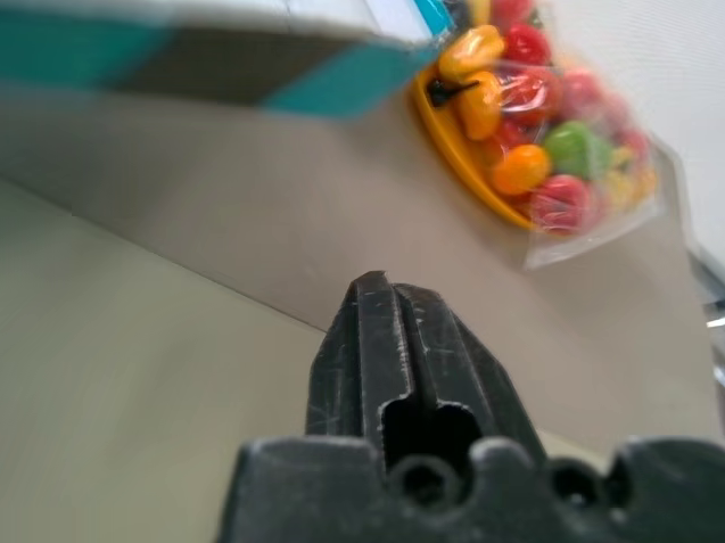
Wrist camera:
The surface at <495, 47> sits 279 mm from the camera.
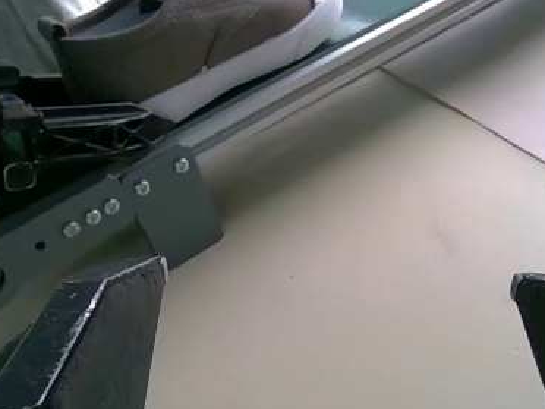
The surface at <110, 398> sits 73 mm from the camera.
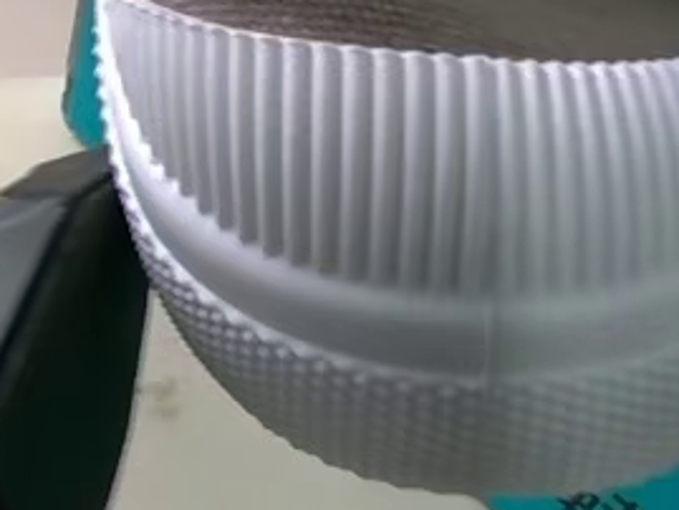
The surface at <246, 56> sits 71 mm from the camera.
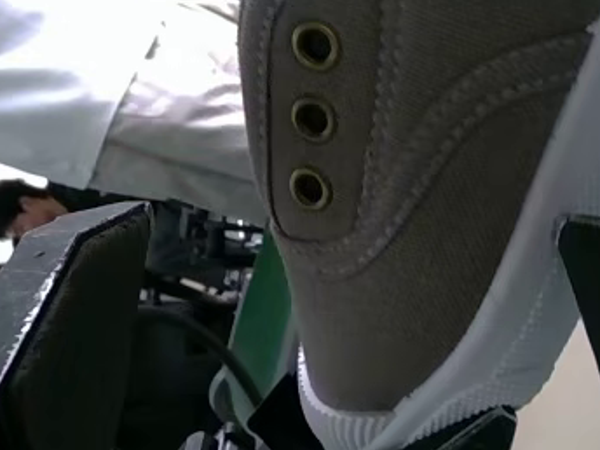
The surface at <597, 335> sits 92 mm from the camera.
